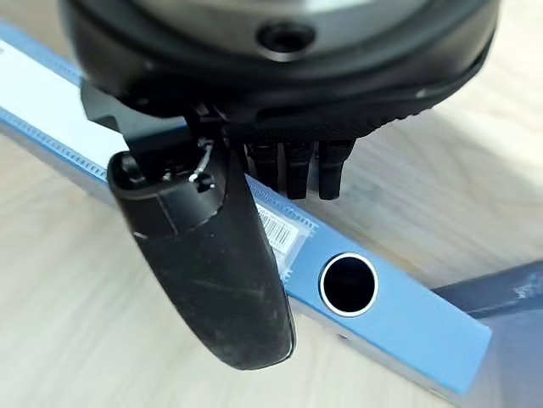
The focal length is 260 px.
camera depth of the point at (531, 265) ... 15.9 cm
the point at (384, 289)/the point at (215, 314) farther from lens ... the point at (384, 289)
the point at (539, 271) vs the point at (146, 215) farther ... the point at (539, 271)
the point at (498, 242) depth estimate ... 16.0 cm
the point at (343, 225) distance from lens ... 19.6 cm
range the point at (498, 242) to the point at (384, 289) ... 10.8 cm
